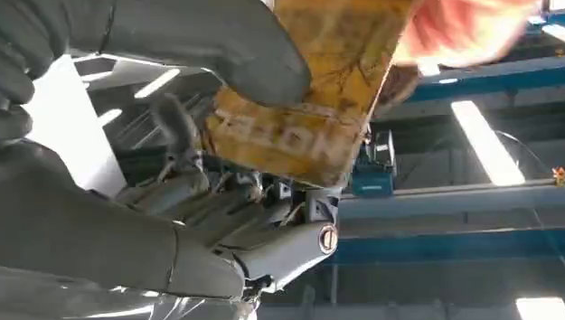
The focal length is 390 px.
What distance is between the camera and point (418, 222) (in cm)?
267.7

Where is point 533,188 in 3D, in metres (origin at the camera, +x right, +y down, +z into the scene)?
(1.554, 0.177, 2.333)

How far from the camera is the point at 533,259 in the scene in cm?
224.7

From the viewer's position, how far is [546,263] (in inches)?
88.22

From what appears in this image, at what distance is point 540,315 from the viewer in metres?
1.642

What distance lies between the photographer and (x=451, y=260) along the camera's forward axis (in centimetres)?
239.2

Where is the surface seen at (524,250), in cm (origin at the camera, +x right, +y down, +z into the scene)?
(143.2, 53.8, 224.5)

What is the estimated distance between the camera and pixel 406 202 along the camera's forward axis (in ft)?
8.295

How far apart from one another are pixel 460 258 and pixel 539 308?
2.275 feet

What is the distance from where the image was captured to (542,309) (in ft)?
5.467

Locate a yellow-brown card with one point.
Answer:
(317, 80)

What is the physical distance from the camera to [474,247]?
2.312 m
